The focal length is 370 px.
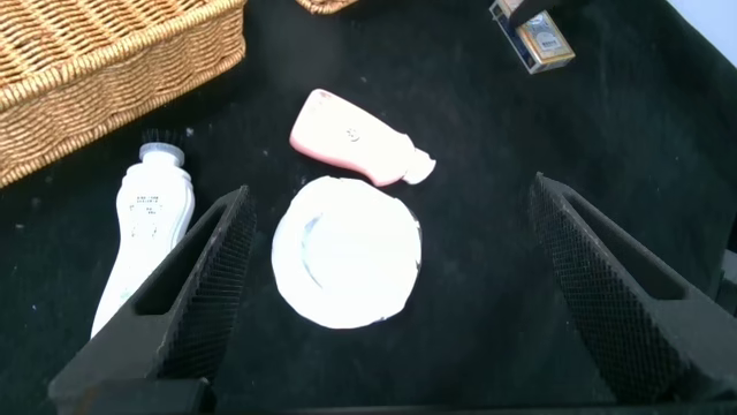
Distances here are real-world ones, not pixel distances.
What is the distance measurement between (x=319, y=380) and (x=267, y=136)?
0.182m

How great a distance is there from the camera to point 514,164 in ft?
1.187

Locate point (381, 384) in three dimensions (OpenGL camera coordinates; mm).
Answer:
(14, -121, -252)

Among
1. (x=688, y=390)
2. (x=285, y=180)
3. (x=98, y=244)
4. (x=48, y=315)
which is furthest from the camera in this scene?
(x=285, y=180)

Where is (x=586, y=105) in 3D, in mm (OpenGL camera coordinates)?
(262, 117, -429)

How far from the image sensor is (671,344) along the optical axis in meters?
0.066

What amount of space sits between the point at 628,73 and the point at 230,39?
488mm

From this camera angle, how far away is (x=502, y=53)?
0.415m

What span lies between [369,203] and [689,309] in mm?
197

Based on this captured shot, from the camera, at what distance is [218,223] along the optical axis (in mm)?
100

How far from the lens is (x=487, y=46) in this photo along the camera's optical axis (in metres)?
0.411

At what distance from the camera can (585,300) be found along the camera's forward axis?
0.304 feet

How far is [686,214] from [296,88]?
44.6 centimetres

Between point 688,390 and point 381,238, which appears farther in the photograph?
point 381,238

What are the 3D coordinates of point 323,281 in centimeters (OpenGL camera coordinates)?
(-2.4, -4.8, -23.8)

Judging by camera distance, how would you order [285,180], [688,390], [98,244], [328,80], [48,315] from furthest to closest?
[328,80], [285,180], [98,244], [48,315], [688,390]

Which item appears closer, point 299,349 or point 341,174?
point 299,349

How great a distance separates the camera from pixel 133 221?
0.210 m

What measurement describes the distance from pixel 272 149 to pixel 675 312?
26.2 cm

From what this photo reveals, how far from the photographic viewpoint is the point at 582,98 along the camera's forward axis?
43.0 cm

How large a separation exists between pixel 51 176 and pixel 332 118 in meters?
0.189

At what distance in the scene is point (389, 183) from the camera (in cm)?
30.0

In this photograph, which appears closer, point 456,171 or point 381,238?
point 381,238
